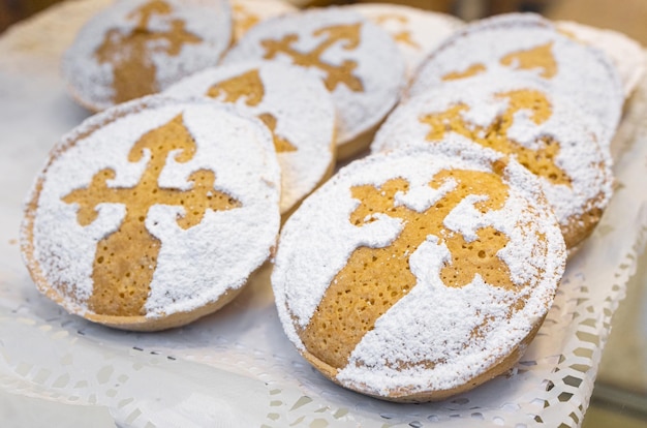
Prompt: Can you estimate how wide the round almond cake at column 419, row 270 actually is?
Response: ~8.7 cm

